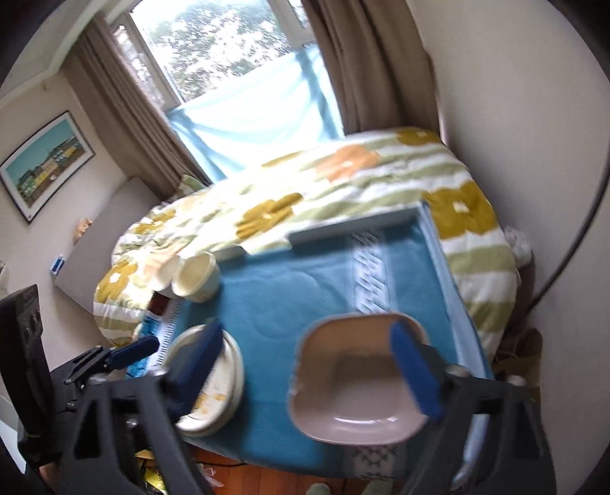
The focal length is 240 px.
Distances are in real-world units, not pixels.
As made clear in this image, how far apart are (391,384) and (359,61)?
132.3 cm

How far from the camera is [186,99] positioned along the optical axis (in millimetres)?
1199

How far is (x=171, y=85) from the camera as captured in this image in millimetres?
1081

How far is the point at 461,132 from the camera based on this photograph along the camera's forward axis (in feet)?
2.571

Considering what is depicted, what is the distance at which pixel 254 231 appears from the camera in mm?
878

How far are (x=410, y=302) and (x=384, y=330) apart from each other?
0.077 m

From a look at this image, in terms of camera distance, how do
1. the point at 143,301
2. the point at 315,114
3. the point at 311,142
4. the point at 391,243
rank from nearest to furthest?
the point at 391,243
the point at 143,301
the point at 315,114
the point at 311,142

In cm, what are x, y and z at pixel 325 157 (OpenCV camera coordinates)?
(9.3, -48.9, 103.5)

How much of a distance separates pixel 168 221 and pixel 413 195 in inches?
50.73

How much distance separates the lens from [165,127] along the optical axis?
4.035 ft

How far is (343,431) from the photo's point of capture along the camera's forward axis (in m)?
0.205

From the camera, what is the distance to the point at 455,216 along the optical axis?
1.859 ft

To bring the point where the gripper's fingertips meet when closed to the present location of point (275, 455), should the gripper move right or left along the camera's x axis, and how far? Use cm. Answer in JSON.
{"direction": "left", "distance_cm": 4.0}

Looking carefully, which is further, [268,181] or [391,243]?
[268,181]

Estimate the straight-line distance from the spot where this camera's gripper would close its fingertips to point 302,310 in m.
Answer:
0.243

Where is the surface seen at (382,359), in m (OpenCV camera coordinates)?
(0.095, 0.123, 0.261)

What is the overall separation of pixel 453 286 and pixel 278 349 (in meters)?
0.263

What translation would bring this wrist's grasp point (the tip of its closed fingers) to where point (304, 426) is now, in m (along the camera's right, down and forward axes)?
(-0.003, 0.131, 0.064)

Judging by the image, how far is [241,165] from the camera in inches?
61.89

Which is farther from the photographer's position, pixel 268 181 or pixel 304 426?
pixel 268 181

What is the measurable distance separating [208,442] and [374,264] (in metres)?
0.396

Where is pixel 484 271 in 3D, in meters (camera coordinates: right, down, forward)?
(0.424, 0.028, 0.439)

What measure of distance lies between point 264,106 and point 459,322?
1.530 metres

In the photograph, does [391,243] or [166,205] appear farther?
[166,205]

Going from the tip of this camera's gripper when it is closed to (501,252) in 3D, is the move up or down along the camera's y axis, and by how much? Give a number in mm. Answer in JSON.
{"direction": "up", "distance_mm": 56}

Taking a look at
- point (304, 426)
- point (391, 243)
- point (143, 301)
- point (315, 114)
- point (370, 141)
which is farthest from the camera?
point (315, 114)

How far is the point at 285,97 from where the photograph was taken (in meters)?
1.200
